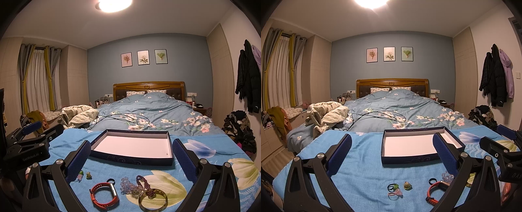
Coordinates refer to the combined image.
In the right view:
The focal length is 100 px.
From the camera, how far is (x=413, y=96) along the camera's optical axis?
2.031 m

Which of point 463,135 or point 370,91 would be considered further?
point 370,91

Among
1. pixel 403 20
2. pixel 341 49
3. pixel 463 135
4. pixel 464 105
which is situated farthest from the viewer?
pixel 341 49

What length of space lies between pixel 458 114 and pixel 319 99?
9.413 feet

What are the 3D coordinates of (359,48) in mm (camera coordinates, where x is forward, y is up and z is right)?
(2317, 1538, -874)

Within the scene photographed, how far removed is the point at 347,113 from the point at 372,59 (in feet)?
6.091

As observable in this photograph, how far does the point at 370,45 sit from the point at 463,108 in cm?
289.3

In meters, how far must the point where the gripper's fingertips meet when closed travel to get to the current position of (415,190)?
0.178

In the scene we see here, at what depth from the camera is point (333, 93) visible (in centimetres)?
261.9

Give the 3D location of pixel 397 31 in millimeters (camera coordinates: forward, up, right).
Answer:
(2156, 1993, 160)

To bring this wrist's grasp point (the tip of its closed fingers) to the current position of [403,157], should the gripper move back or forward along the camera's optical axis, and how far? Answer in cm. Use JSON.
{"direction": "forward", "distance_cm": 13.2}

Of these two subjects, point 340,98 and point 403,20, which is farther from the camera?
point 340,98

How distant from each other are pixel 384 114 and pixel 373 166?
0.676 m

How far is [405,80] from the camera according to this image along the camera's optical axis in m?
2.376

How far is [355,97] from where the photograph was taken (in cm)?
255.6

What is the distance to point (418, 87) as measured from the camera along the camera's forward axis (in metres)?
2.343

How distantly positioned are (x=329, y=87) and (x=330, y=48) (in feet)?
4.054

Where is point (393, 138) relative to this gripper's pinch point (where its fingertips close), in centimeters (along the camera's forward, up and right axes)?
(29.0, -10.9, 0.8)

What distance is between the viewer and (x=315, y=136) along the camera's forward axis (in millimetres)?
535

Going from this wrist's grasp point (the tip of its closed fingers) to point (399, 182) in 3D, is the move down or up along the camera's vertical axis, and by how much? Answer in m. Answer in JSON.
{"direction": "down", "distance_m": 0.159}

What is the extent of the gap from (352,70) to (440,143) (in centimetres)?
279.1

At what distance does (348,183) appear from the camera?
0.178 metres

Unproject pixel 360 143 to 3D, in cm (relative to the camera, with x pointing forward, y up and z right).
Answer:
(37.1, -15.2, -12.6)

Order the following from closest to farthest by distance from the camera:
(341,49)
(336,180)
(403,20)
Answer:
(336,180), (403,20), (341,49)

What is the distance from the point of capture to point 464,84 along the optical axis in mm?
1931

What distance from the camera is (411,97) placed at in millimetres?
1929

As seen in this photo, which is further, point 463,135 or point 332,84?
point 332,84
